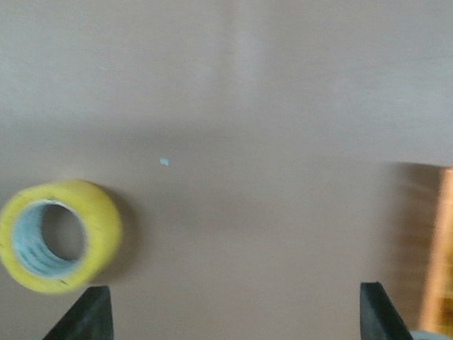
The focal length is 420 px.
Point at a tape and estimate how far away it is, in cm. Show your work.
Pixel: (26, 257)
Edge pixels: (45, 183), (71, 288)
Size in the image = sqrt((71 - 45)^2 + (288 - 183)^2) = 108 px
Physical size ≈ 10.8 cm
Depth = focal length * physical size / size in the image = 420 * 10.8 / 108 = 42.0 cm
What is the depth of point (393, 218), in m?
0.45
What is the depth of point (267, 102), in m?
0.46
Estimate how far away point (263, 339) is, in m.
0.46
